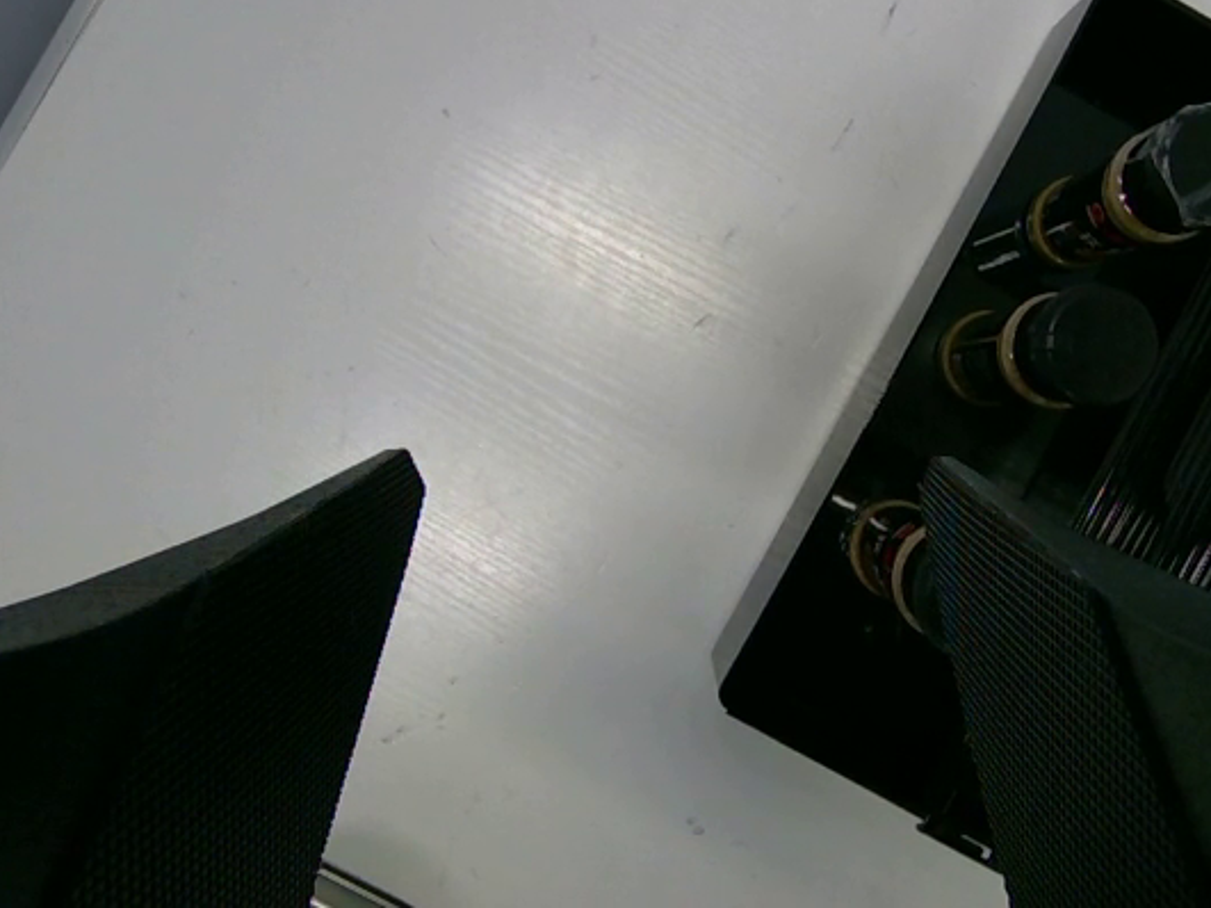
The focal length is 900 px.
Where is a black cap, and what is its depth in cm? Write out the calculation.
Position in the image: (1086, 347)
Edges: (1085, 286), (1085, 404)
Span in the image = 404 − 286 = 118 px
Real span ≈ 3.7 cm
Distance from the camera = focal length × real span / span in the image = 900 × 3.7 / 118 = 28.2 cm
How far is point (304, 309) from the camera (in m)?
0.372
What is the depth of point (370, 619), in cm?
13.1
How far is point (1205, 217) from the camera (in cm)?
28.1
